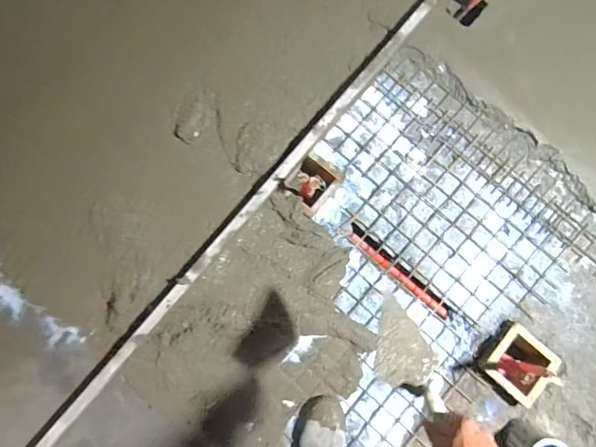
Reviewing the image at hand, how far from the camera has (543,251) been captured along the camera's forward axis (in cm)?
110.2

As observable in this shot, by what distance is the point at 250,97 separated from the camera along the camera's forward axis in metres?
1.158

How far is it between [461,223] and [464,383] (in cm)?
43.1

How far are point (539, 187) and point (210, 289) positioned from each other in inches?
37.29

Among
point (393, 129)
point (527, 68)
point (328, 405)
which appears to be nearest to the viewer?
point (328, 405)

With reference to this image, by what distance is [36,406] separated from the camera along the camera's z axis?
1.085m

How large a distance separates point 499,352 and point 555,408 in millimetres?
216

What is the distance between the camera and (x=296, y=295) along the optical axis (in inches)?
42.68

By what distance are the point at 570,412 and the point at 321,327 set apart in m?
0.701

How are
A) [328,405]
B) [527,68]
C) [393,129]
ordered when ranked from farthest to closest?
[527,68], [393,129], [328,405]

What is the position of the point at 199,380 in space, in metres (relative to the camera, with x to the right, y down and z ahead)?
(-0.255, 0.407, 1.078)

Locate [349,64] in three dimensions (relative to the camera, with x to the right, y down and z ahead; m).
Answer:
(0.149, -0.463, 1.166)

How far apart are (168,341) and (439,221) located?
2.619ft

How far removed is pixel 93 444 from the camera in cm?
106.6

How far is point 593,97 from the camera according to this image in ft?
3.937

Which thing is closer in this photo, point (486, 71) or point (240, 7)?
point (486, 71)

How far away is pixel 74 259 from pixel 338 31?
3.252ft

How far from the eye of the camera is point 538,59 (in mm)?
1289

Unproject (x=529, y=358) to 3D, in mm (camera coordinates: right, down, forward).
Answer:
(610, 356, 1067)

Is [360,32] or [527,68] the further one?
[527,68]

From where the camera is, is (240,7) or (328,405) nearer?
(328,405)

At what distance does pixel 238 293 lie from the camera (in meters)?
1.086

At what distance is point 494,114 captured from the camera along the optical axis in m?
1.141
